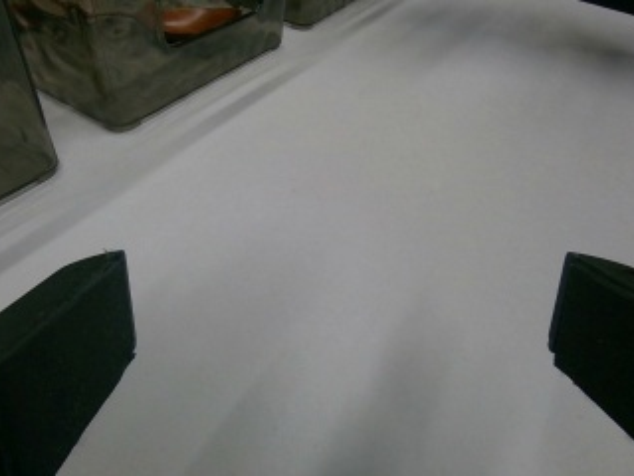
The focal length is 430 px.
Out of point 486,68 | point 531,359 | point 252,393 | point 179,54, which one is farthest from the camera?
point 486,68

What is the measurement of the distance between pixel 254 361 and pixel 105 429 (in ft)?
0.158

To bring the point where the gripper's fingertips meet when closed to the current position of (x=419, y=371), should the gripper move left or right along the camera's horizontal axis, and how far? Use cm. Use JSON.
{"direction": "right", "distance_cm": 3.0}

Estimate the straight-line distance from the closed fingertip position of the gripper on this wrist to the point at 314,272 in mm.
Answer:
61

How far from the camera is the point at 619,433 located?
0.148 m

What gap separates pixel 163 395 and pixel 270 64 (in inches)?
8.78

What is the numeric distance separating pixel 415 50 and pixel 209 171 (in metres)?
0.210

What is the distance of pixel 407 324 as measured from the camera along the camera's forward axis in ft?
0.539

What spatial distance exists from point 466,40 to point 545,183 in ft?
0.578

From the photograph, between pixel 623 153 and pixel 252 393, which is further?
pixel 623 153

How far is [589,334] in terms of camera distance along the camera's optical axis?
0.079 metres

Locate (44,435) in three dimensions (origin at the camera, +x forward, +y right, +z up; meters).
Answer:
(0.060, -0.039, -0.028)

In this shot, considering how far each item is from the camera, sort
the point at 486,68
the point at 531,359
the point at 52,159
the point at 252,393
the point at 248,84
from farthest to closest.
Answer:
the point at 486,68 > the point at 248,84 > the point at 52,159 > the point at 531,359 > the point at 252,393

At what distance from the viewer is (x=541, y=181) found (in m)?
0.239

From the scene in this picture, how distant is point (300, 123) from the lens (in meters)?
0.242

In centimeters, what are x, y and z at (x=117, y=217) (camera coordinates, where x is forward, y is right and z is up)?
(17.8, -8.4, 0.9)

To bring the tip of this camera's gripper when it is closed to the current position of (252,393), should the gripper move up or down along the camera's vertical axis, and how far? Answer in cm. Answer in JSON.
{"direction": "down", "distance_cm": 4.2}

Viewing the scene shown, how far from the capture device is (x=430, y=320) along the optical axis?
167 millimetres

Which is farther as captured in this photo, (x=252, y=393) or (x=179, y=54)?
(x=179, y=54)

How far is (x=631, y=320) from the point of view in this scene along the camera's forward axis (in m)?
0.072

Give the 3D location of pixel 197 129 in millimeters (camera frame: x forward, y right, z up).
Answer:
(224, -63, 57)

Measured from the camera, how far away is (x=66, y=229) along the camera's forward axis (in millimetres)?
169

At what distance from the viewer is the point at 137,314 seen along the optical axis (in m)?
0.149

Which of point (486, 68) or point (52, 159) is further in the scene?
point (486, 68)

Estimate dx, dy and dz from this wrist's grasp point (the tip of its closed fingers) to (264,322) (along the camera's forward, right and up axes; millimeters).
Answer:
(42, -25, -23)

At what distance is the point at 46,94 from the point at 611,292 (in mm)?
261
